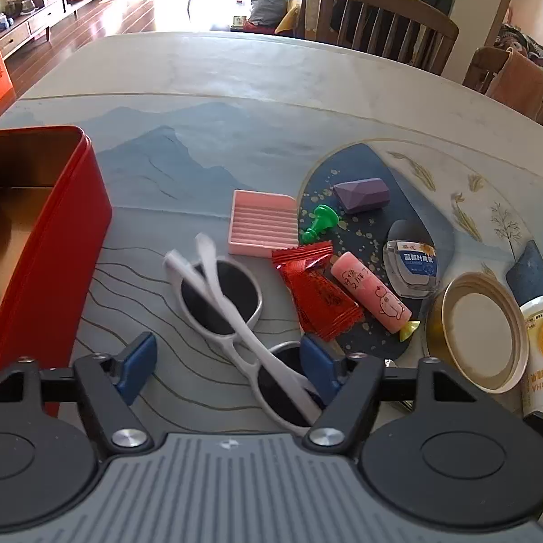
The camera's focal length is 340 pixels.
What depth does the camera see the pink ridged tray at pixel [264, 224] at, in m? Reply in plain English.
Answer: Looking through the camera, the pink ridged tray at pixel [264, 224] is about 0.201 m away.
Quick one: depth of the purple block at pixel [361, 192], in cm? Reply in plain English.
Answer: The purple block at pixel [361, 192] sits 20.9 cm from the camera.
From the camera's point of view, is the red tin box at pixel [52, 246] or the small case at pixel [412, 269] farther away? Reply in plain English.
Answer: Of the two, the small case at pixel [412, 269] and the red tin box at pixel [52, 246], the farther is the small case.
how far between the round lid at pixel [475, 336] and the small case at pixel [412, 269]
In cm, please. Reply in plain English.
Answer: The round lid at pixel [475, 336] and the small case at pixel [412, 269] sit about 5.7 cm from each other.
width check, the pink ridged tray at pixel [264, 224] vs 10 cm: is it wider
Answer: Nope
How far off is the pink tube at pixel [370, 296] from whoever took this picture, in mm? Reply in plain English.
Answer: The distance from the camera to the pink tube at pixel [370, 296] is 171 mm.
